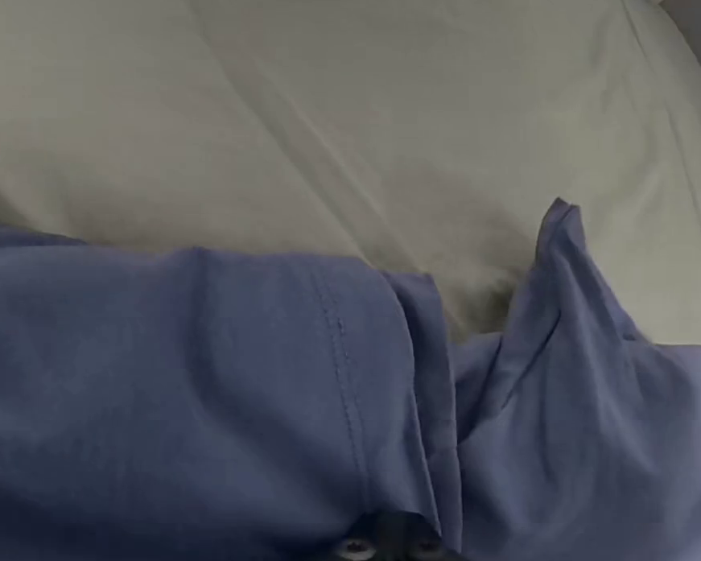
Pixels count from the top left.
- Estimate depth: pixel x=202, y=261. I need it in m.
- The camera is 0.107 m from pixel x=202, y=261.
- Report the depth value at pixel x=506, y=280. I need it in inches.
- Estimated at 7.3 in.
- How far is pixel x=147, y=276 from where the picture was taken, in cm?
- 10.1 cm.
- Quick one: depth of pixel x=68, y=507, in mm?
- That's 82 mm.
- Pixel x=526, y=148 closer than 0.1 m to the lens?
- No
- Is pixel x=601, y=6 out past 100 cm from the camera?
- No
